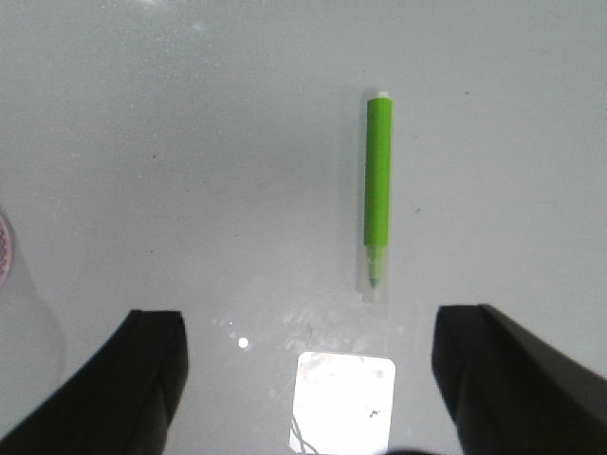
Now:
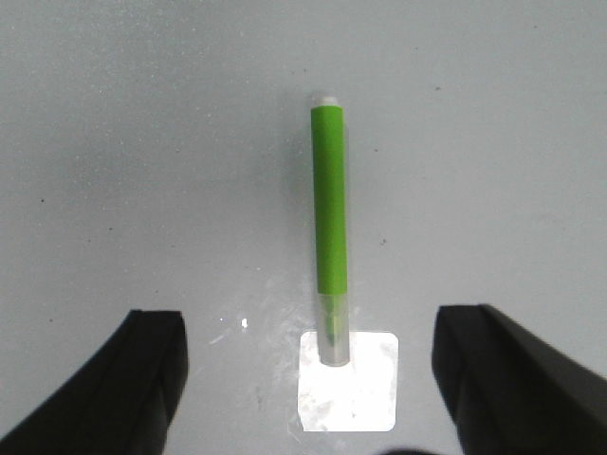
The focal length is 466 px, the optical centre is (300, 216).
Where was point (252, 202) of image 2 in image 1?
[315, 170]
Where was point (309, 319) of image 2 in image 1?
[354, 268]
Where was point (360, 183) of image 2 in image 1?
[401, 162]
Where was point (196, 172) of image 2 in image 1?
[274, 143]
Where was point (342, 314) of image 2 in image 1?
[381, 265]
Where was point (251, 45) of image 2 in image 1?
[323, 49]
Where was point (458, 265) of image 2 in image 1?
[476, 234]
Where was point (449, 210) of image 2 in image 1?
[471, 189]
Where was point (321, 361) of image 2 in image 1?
[362, 302]
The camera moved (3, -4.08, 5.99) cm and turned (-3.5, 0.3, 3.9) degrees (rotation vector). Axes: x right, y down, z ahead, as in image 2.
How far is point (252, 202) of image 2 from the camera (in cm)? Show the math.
In image 1: (315, 170)
Lens distortion: small
With the camera's turn undone = (315, 170) rotated by (3.5, -0.3, -3.9) degrees = (309, 140)
Shift in y = 140 − 202 = -62 px
Pixels from centre = 140 − 216 = -76 px
Depth = (focal length × move down − pixels from centre × move ahead) ÷ shift = (466 × (-4.08) − (-76) × 5.99) ÷ (-62) = (-1901.28 − (-455.24)) ÷ (-62) = -1446.04 ÷ (-62) = 23.3 cm
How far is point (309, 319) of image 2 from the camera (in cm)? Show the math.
In image 1: (354, 268)
Lens distortion: small
With the camera's turn undone = (354, 268) rotated by (3.5, -0.3, -3.9) degrees = (354, 236)
Shift in y = 236 − 319 = -83 px
Pixels from centre = 236 − 216 = 20 px
Depth = (focal length × move down − pixels from centre × move ahead) ÷ shift = (466 × (-4.08) − 20 × 5.99) ÷ (-83) = (-1901.28 − 119.8) ÷ (-83) = -2021.08 ÷ (-83) = 24.4 cm
